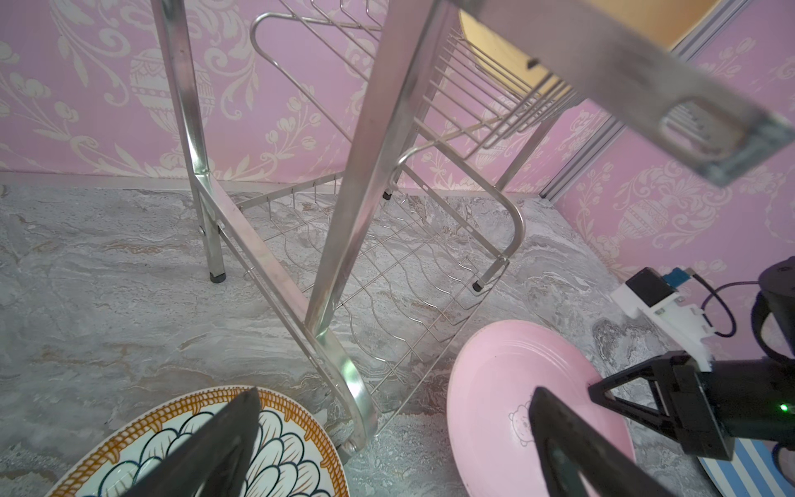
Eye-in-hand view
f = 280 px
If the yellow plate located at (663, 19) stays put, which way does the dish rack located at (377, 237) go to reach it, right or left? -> right
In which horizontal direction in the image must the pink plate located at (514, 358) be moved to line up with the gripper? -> left
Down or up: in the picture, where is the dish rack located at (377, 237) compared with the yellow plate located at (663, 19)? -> down
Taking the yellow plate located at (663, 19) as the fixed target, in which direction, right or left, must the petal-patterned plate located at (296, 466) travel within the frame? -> right
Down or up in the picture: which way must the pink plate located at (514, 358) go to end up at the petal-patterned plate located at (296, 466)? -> down
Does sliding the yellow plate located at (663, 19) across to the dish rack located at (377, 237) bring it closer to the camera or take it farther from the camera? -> farther
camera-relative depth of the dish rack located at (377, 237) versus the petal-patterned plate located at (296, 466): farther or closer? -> farther
